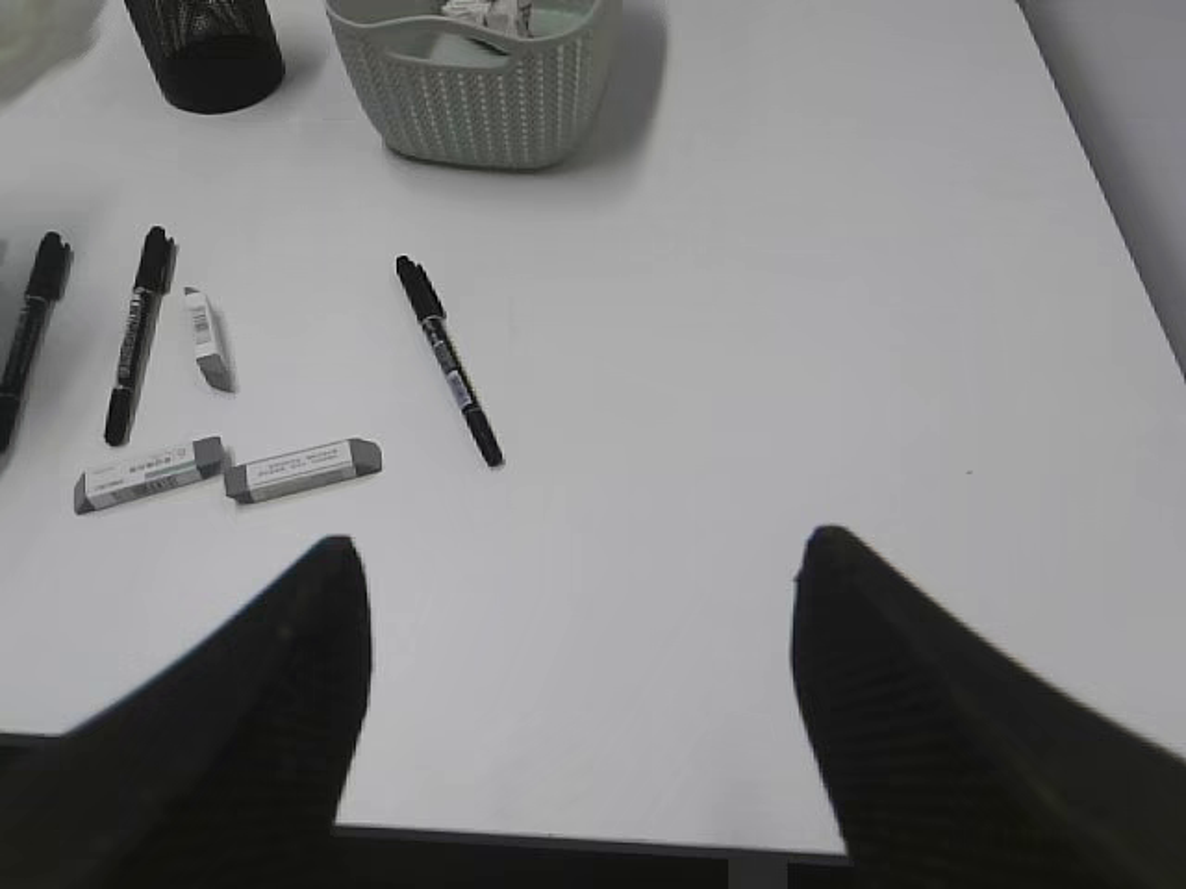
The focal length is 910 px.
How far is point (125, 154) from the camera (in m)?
0.540
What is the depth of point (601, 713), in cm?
33.8
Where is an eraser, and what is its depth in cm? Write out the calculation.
Pixel: (290, 473)
Endpoints: (226, 489), (380, 452)
Span in the image = √((380 − 226)² + (489 − 452)²) = 158 px
Real span ≈ 6.5 cm
Distance from the camera = focal length × real span / span in the image = 910 × 6.5 / 158 = 37.4 cm
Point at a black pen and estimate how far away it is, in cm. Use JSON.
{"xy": [430, 313], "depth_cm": 44.9}
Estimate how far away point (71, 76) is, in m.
0.587
